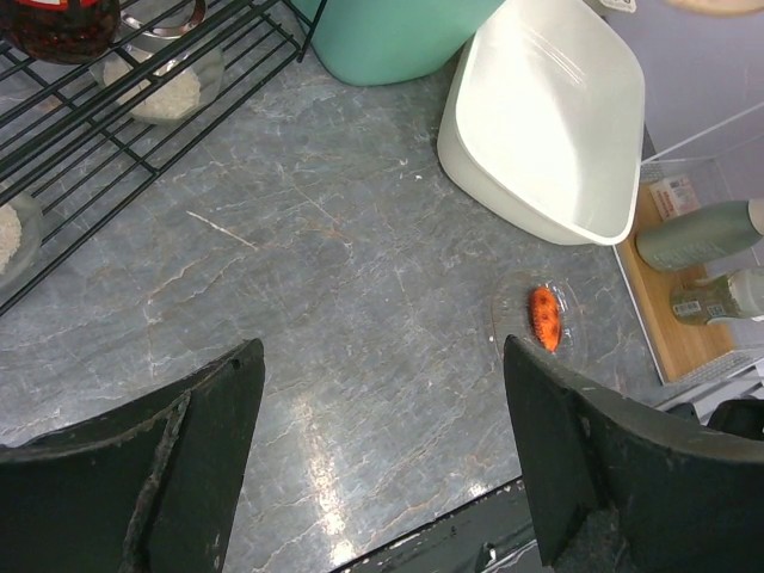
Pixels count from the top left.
Input: Cutting the photo along a vertical line between the red-lidded jar at pixel (56, 30) and the orange scrap at pixel (544, 309), which half, right or left, would the red-lidded jar at pixel (56, 30) end up in?
Output: left
Input: To keep a tool well away from the red-lidded jar at pixel (56, 30), on which side of the orange scrap at pixel (544, 309) should it wait, right or left in the image?
Output: right
Input: Is it correct to say that the red-lidded jar at pixel (56, 30) sits nearer to the camera than the orange scrap at pixel (544, 309)?
Output: yes
Input: If the orange scrap at pixel (544, 309) were picked up and set down right beside the red-lidded jar at pixel (56, 30), would it have moved mostly away from the camera or toward the camera?
Output: toward the camera
